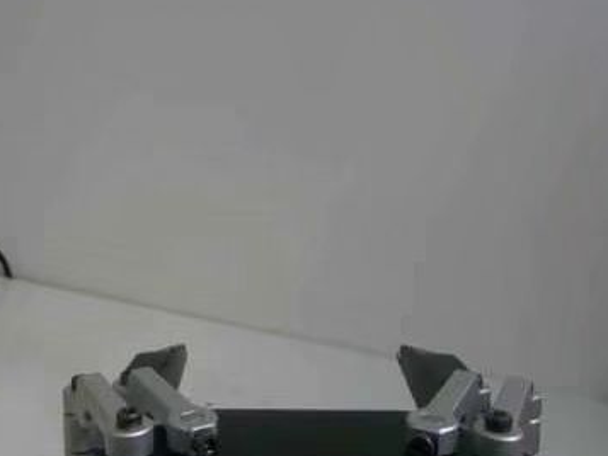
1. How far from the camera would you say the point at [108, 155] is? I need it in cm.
56.0 cm
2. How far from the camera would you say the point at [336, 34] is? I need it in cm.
50.7 cm
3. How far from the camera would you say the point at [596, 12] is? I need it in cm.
47.9 cm
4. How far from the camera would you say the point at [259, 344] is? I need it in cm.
54.9 cm
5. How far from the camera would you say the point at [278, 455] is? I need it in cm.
14.5 cm
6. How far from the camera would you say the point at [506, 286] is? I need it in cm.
54.2 cm
